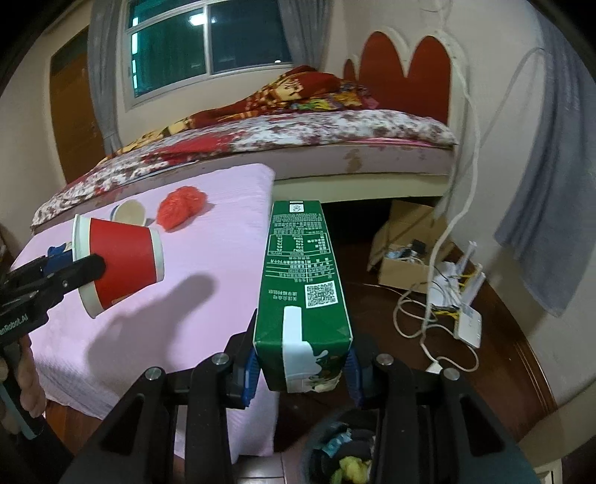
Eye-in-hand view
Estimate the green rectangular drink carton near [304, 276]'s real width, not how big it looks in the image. 3.7 cm
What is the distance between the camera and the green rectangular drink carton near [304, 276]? 10.9 cm
